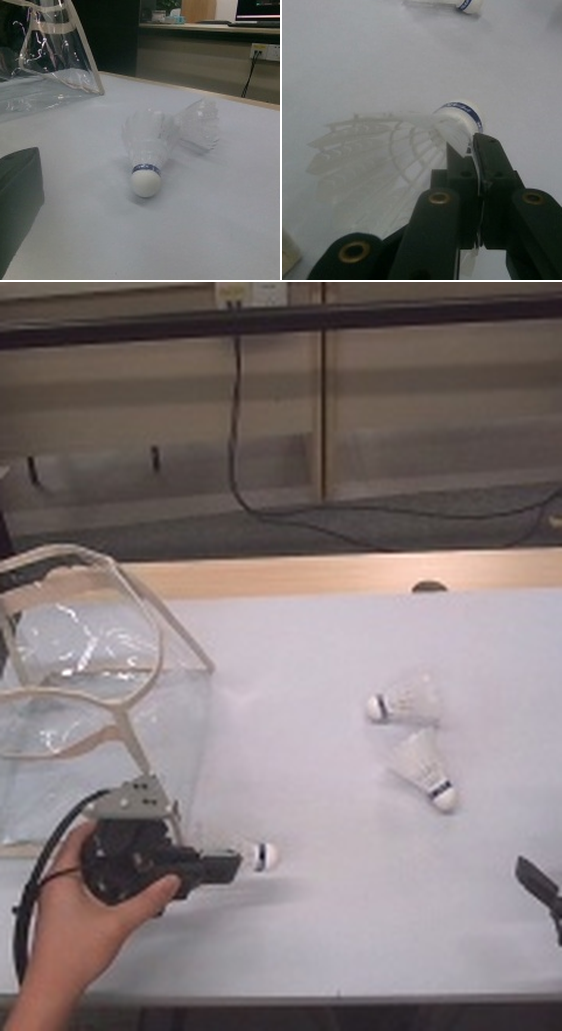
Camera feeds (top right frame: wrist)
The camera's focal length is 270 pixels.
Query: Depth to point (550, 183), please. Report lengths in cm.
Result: 19.1 cm
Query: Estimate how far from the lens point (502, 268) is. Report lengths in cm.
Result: 15.2 cm
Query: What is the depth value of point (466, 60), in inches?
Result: 9.5 in
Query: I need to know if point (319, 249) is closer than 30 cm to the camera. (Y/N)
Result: Y
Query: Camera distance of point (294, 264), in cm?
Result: 13.1 cm
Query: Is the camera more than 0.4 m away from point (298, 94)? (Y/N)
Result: N
